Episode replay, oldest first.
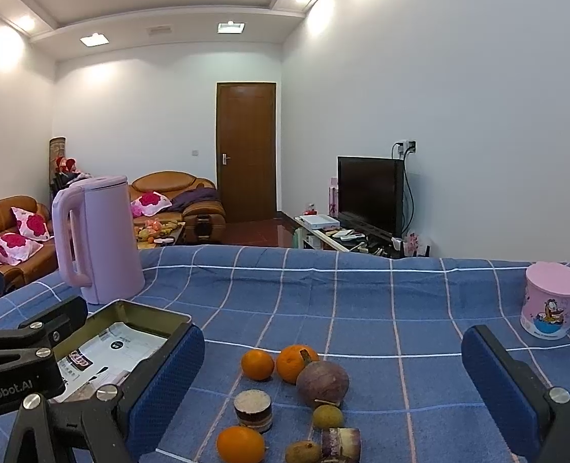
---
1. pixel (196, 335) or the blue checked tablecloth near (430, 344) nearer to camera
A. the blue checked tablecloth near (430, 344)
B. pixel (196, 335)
B
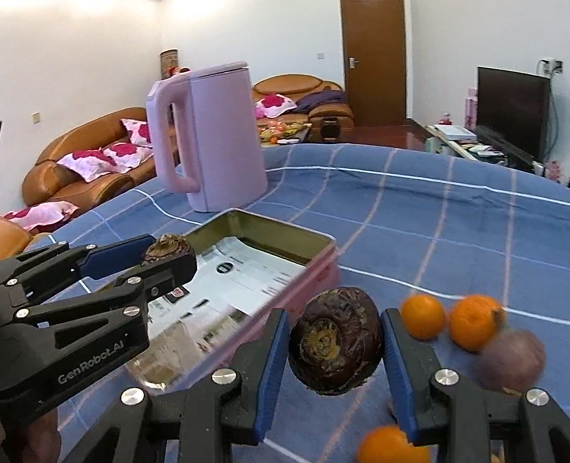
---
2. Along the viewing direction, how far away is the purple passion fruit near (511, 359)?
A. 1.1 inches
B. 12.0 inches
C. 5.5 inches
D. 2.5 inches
C
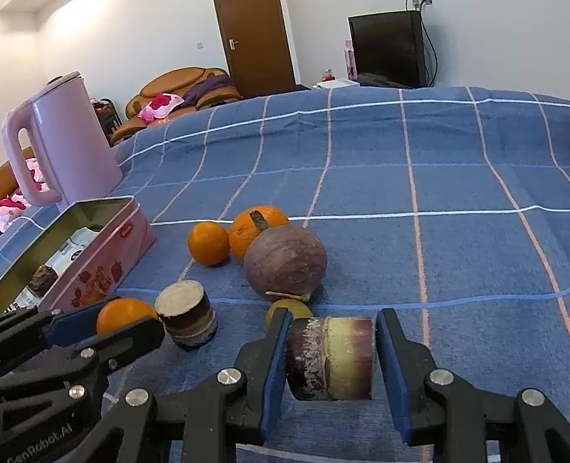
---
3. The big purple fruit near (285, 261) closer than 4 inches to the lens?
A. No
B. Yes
A
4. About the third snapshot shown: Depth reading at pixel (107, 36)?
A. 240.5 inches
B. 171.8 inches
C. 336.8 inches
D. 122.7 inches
D
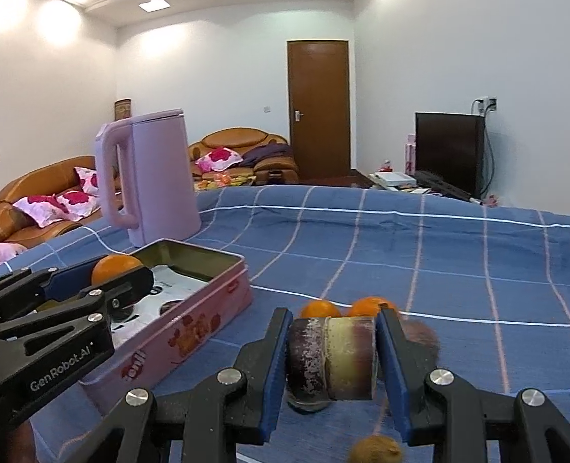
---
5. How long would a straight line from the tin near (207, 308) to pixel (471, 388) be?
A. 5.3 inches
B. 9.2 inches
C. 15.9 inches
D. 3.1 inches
B
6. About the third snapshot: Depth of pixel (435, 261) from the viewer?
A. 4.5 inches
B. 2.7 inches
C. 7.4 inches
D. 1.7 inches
C
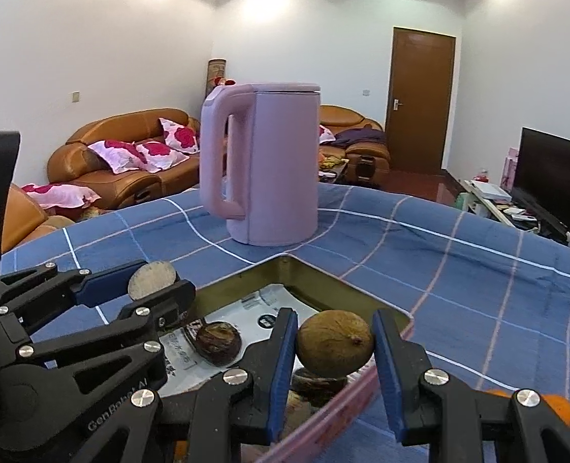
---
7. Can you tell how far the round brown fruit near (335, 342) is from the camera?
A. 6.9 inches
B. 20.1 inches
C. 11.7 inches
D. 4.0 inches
D
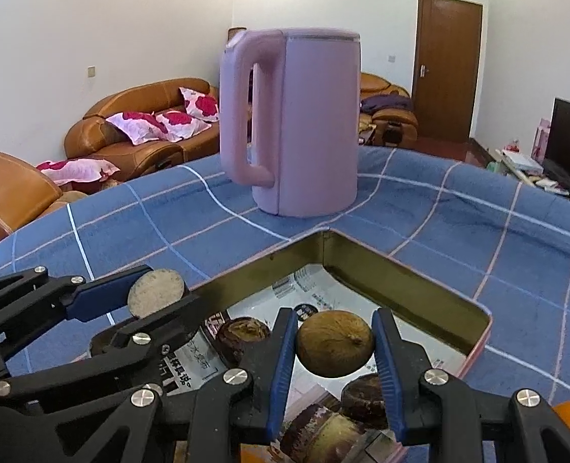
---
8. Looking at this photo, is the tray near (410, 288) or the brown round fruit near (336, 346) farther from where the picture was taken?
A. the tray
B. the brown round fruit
A
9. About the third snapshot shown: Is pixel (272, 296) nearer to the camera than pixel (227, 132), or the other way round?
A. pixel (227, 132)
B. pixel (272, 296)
B
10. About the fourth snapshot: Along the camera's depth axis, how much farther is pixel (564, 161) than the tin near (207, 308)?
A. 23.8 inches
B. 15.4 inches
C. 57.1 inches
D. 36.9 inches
A
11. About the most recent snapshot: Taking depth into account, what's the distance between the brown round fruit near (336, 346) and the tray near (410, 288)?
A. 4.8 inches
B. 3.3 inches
A
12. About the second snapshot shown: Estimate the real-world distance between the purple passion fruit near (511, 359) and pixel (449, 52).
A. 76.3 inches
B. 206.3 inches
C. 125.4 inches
C
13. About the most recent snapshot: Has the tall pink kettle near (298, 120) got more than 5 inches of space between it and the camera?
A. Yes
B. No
A
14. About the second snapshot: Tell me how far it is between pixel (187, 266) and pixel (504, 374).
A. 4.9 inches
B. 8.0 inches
B
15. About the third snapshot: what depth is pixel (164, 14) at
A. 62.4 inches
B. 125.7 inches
B
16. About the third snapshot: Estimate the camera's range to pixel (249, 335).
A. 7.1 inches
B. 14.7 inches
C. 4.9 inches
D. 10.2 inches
A
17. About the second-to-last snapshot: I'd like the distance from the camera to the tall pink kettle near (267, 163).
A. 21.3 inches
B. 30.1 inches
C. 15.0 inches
C
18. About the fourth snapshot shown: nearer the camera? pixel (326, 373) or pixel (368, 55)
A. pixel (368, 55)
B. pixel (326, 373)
B
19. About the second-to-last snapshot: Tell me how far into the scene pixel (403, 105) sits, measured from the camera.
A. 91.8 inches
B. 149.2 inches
B
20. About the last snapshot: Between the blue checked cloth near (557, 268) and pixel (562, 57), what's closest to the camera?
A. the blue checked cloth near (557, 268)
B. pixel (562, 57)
A
